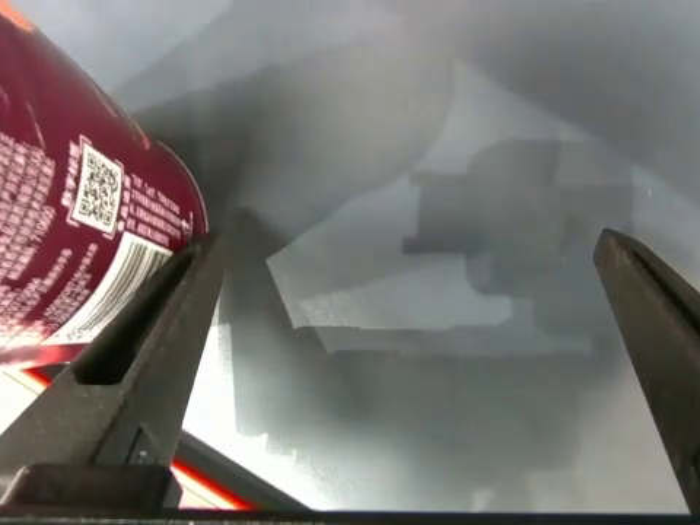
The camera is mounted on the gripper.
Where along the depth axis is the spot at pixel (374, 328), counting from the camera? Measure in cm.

around 15 cm

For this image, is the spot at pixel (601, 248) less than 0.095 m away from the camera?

nope

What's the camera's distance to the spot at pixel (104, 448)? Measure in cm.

around 7 cm

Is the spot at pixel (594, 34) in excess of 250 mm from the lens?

nope

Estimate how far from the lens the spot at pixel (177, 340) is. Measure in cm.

around 10 cm

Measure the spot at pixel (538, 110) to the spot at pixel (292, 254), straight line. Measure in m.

around 0.09 m

